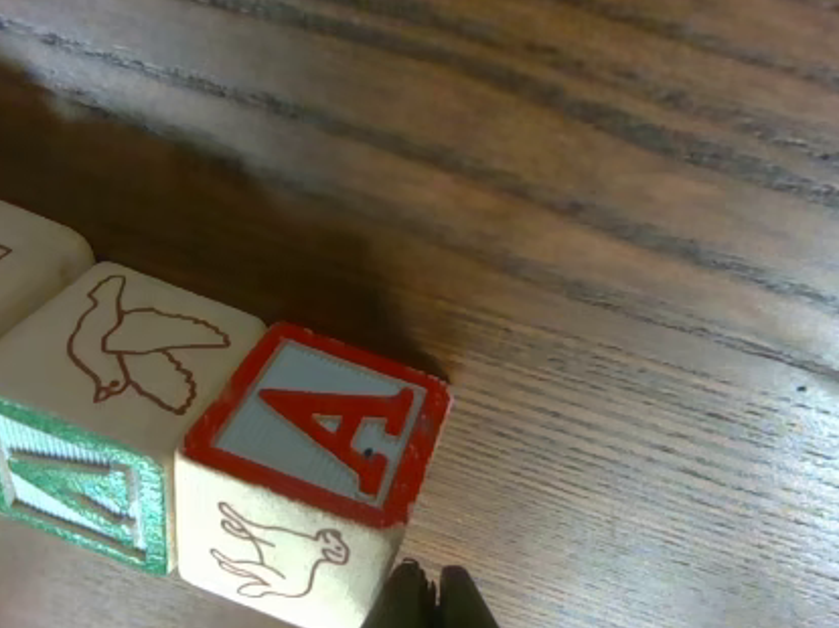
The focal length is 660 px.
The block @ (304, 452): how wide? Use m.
My estimate is 0.029 metres.
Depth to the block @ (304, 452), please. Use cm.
Approximately 8.2 centimetres.
